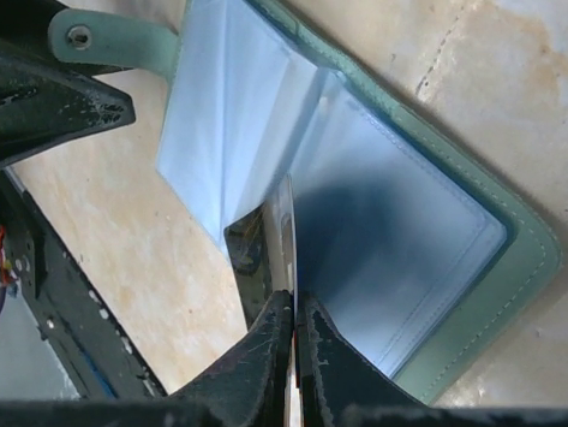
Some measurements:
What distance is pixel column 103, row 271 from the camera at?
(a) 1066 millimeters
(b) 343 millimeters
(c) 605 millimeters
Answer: b
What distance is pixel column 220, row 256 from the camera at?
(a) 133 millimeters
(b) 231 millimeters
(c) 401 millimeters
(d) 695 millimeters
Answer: b
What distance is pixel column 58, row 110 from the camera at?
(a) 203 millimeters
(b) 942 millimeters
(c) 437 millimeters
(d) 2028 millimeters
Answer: a
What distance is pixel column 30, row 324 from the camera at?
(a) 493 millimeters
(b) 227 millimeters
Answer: a
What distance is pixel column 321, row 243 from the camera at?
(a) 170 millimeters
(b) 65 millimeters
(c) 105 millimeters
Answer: a
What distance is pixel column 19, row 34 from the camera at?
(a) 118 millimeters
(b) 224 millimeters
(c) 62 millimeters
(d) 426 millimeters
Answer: b
